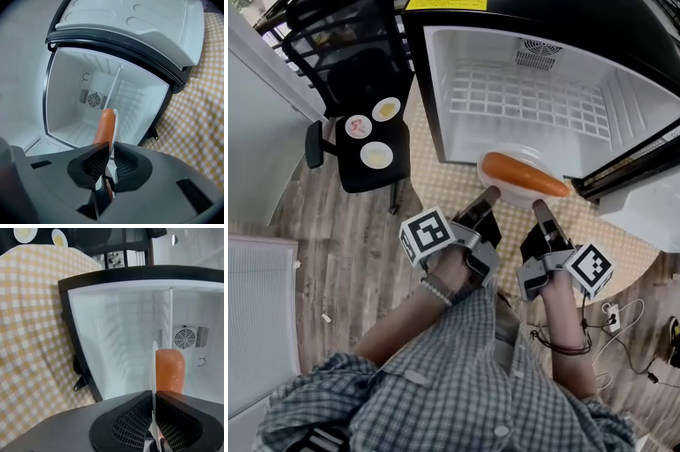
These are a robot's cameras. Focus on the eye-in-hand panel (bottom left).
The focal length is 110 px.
The surface at 87,369 and the surface at 109,310: distance, in millimetres? No need to be exact.
about 176 mm
How far would I have to move to get from the surface at 138,270 to the surface at 68,337 in a straight line, in millimetres? No need to be exact.
about 215 mm
Between the surface at 197,288 and the surface at 75,365, which is at greater depth?
the surface at 75,365
what is distance of the surface at 87,369 to the camera
Use millimetres. No need to be exact.
about 253 mm
how far away is the surface at 68,337 from the camera in this shot
Use millimetres. No need to be exact.
about 271 mm
How much further from the lens than the surface at 138,270 is the surface at 109,310, in millimetres? No need to be exact.
about 193 mm
